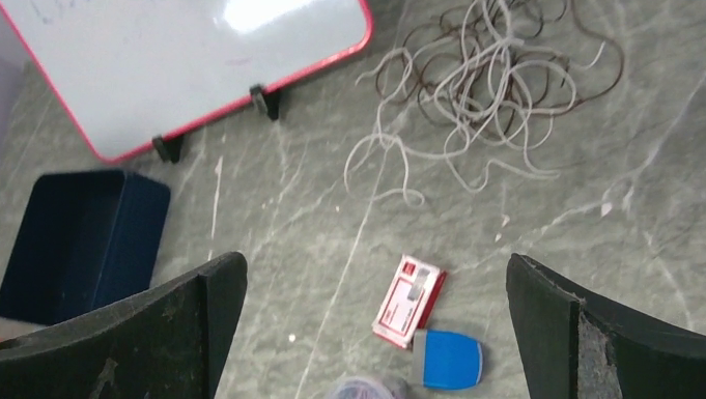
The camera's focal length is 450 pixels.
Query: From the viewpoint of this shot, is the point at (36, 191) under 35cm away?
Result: no
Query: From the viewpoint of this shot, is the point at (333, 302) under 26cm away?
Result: no
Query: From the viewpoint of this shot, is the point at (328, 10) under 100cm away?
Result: yes
